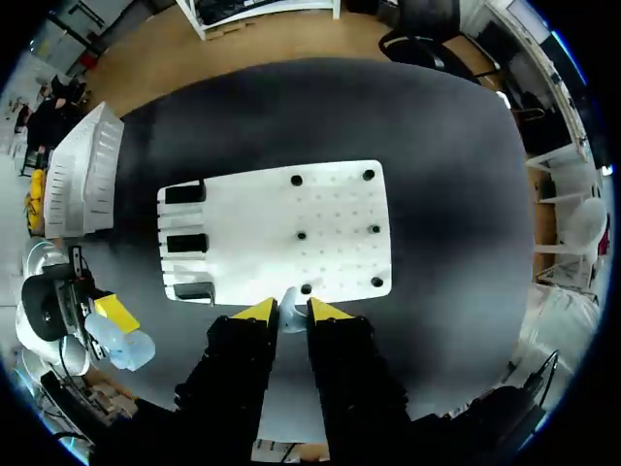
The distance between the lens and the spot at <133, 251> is twenty-five centimetres.
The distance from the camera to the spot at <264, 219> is twenty-three centimetres.
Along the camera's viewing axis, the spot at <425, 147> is twenty-two centimetres out.
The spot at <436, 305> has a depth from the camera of twenty-two centimetres.
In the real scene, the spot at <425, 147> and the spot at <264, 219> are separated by twenty-three centimetres, point to point.
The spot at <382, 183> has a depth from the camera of twenty-two centimetres.
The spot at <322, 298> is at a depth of twenty-two centimetres.
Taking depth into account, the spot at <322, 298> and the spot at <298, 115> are twenty-two centimetres apart.
